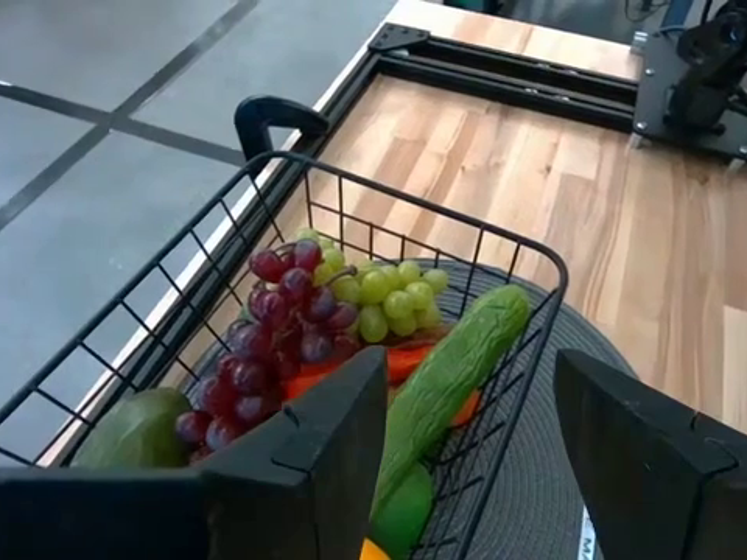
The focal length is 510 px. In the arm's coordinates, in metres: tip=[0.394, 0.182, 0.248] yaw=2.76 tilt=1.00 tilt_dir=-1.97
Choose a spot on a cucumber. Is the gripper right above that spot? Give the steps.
Cucumber: at (455, 374)
Going straight down, the gripper lands: below the picture
Error right in the picture ≈ 0.004 m
Error up in the picture ≈ 0.080 m
Picture right, in the arm's axes = (cos(yaw), sin(yaw)) = (cos(2.76), sin(2.76)) = (-0.928, 0.372)
Picture up, in the arm's axes = (-sin(yaw), cos(yaw)) = (-0.372, -0.928)
Move = error right · picture right + error up · picture up = 0.004 · (-0.928, 0.372) + 0.080 · (-0.372, -0.928) = (-0.033, -0.073) m
New position = tip + move = (0.394, 0.182) + (-0.033, -0.073) = (0.361, 0.109) m
Distance to move = √((-0.033)² + (-0.073)²) = 0.080 m
Lined up (within 0.02 m)? 0.080 ≥ 0.02, so no
